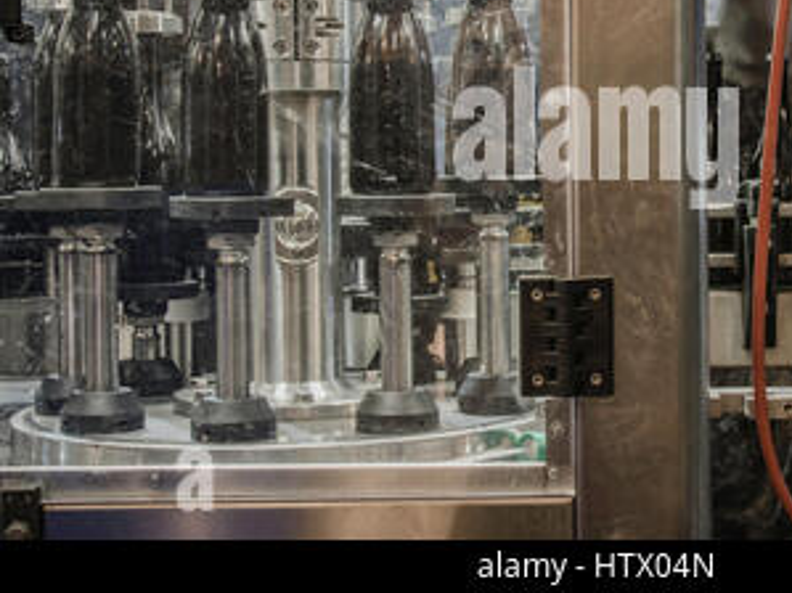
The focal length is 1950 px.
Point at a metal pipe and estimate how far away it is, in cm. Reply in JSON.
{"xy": [231, 316], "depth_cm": 249.2}
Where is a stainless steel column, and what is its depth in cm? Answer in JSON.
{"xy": [305, 99], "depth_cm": 251.4}
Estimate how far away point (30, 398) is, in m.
2.51
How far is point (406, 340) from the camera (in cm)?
250.8
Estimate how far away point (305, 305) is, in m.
2.52
